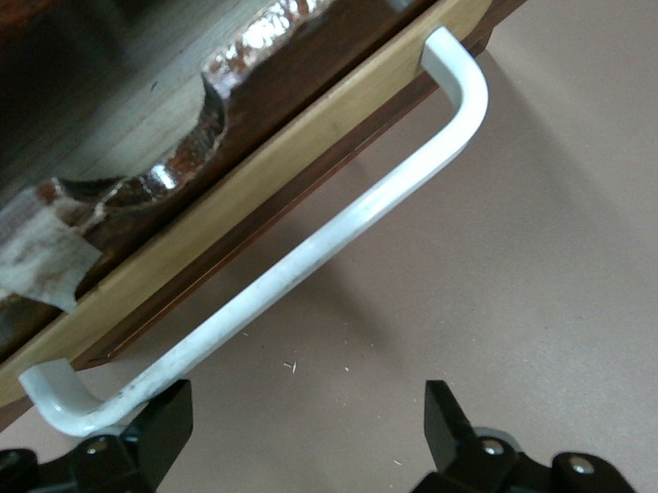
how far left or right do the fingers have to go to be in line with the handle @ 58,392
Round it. Around 8 cm to the left.
